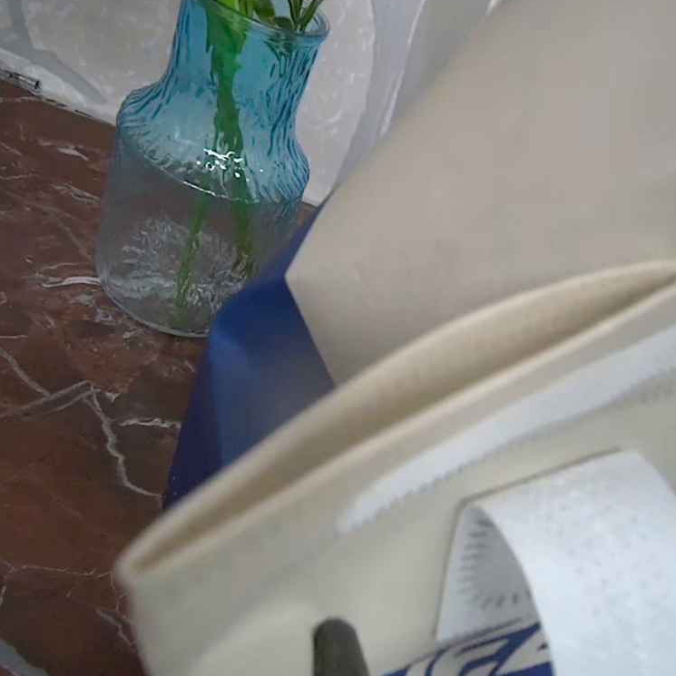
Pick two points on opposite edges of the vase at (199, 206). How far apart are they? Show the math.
True span: about 18.8 cm
Opposite edges: (170, 333), (243, 14)
Span in pixels = sqrt((243 - 170)^2 + (333 - 14)^2) = 327 px
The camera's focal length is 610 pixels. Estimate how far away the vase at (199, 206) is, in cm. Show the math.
Depth = focal length * true span / span in pixels = 610 * 18.8 / 327 = 35.1 cm
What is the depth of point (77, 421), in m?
0.34
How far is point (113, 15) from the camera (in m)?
0.54
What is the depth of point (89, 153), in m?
0.51
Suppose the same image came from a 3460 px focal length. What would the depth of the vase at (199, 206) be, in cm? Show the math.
Depth = focal length * true span / span in pixels = 3460 * 18.8 / 327 = 198.9 cm
